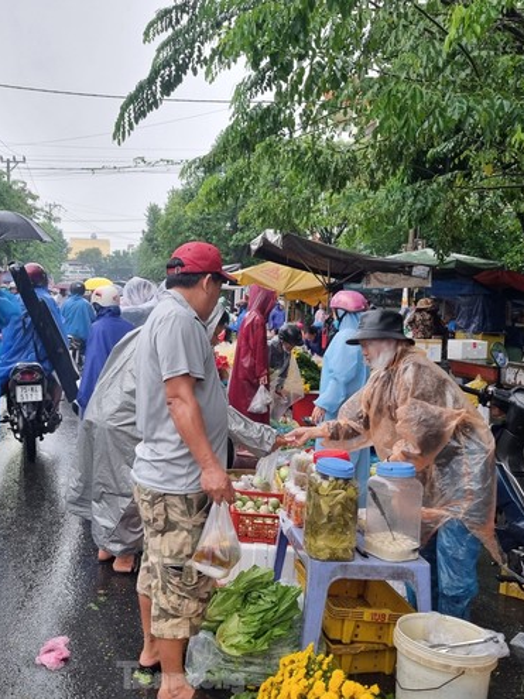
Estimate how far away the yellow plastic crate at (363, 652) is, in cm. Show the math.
Edge pixels: (322, 648), (395, 659)
Actual size ≈ 35.7 cm
Size in pixels = √((395 - 322)² + (659 - 648)²) = 74 px
Focal length ≈ 670 px
Depth = focal length · actual size / size in pixels = 670 · 35.7 / 74 = 323.2 cm
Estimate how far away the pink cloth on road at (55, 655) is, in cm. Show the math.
Edge pixels: (36, 656), (70, 656)
Actual size ≈ 16.9 cm
Size in pixels = 70 - 36 = 34 px
Depth = focal length · actual size / size in pixels = 670 · 16.9 / 34 = 333.0 cm
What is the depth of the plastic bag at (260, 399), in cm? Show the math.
Edge pixels: (265, 385), (252, 412)
Actual size ≈ 30.2 cm
Size in pixels = √((265 - 252)² + (412 - 385)²) = 30 px
Depth = focal length · actual size / size in pixels = 670 · 30.2 / 30 = 674.5 cm
